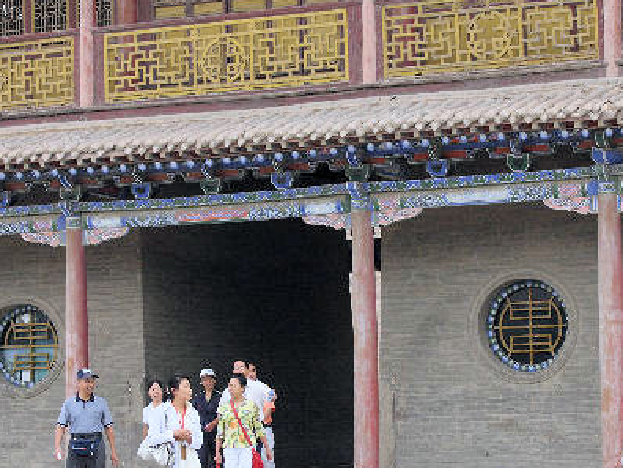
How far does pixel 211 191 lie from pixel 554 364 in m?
3.99

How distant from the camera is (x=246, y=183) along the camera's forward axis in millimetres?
18385

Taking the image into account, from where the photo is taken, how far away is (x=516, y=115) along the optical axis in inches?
592

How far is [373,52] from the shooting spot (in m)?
17.1

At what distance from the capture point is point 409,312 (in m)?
17.3

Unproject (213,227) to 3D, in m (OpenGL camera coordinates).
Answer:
(-1.17, 0.08, -20.27)

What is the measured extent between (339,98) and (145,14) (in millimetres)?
3152

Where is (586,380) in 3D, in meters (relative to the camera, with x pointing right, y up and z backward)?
(2.67, -1.42, -16.47)

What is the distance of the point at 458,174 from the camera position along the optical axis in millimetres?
16733

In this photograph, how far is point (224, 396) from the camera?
15801 millimetres

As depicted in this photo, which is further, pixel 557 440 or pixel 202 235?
pixel 202 235

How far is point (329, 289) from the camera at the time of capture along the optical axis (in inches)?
880

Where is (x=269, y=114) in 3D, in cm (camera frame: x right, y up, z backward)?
(-42, 122, -1729)

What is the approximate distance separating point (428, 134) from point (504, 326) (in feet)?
8.28

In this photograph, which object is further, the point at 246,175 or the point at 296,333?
the point at 296,333

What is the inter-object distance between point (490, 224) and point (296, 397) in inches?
208

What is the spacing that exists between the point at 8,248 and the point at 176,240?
1925mm

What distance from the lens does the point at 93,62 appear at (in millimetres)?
18373

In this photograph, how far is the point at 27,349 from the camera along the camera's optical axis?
1928cm

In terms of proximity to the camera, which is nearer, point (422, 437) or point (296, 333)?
point (422, 437)

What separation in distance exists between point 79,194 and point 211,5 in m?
2.71
